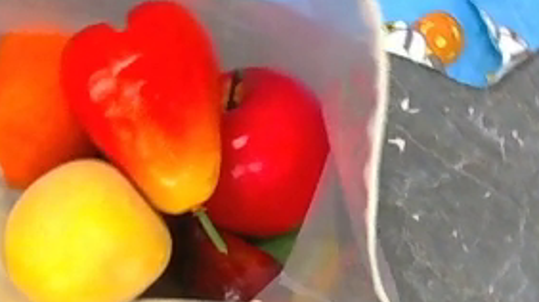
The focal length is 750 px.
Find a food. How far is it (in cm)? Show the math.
Pixel: (85, 243)
Opposite edges: (23, 294), (138, 194)
Apparent size = √((138 - 23)² + (294 - 194)²) = 152 px
Real size ≈ 5.7 cm
Distance = focal length · real size / apparent size = 750 · 5.7 / 152 = 28.1 cm
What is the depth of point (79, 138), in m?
0.306
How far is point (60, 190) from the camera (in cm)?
27.6
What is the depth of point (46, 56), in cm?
30.5
